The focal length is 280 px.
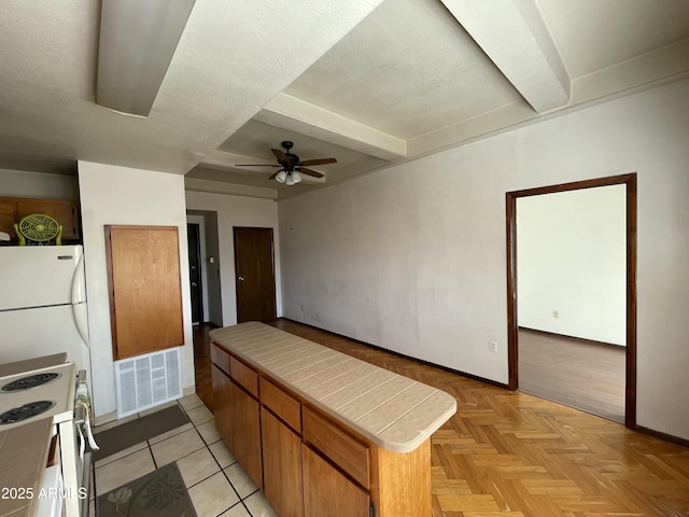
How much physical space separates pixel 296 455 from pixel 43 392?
1.17 meters

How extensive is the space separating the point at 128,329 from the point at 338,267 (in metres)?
2.81

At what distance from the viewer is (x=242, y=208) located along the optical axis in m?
5.49

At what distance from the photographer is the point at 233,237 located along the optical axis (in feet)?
17.8

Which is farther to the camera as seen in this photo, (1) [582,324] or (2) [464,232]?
(1) [582,324]

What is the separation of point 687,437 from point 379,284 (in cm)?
288

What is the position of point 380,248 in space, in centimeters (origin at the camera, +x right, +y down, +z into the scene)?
(50, -14, 390)

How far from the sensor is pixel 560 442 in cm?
207

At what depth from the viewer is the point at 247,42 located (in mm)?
1165

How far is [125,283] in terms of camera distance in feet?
8.82

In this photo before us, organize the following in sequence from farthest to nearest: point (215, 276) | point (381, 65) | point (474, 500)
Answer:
point (215, 276), point (381, 65), point (474, 500)

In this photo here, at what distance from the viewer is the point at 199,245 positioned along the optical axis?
5859mm

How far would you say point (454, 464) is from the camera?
1.92 meters

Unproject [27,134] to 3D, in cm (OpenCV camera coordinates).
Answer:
(-217, -85, 195)

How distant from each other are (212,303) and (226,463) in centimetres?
417

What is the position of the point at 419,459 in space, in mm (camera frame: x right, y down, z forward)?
(295, 792, 1122)

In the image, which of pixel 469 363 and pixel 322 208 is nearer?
pixel 469 363

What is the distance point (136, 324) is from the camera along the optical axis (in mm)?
2740

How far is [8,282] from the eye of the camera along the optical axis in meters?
2.14

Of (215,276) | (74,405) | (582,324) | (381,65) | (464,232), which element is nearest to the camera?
(74,405)

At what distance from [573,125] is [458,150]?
961 millimetres

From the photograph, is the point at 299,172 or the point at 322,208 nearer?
the point at 299,172

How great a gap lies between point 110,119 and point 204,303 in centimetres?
477
